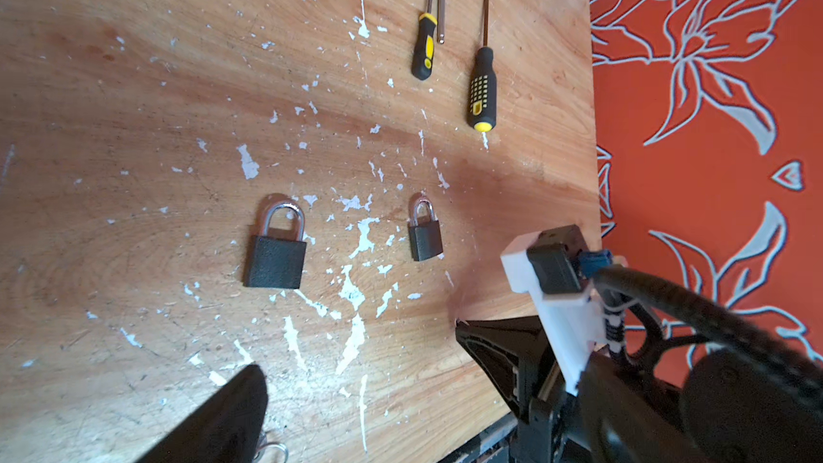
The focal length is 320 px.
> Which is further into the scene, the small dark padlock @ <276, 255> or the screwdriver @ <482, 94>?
the screwdriver
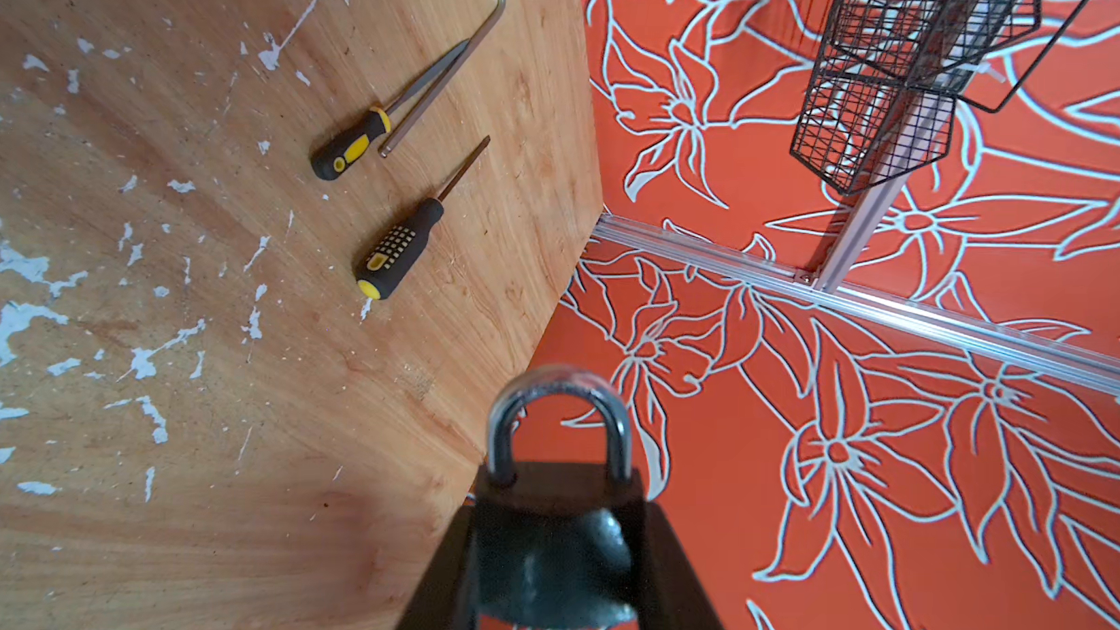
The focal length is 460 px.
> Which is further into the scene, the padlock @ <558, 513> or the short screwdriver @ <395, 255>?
the short screwdriver
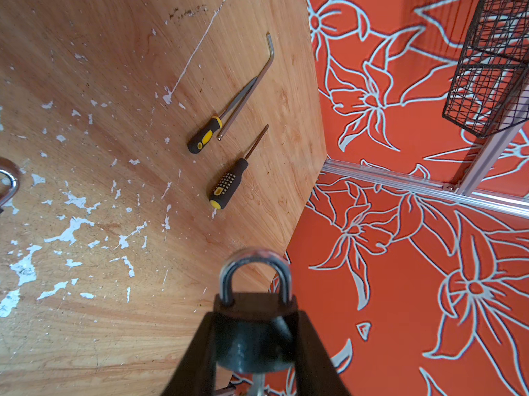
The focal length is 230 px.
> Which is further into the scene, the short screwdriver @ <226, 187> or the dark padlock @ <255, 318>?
the short screwdriver
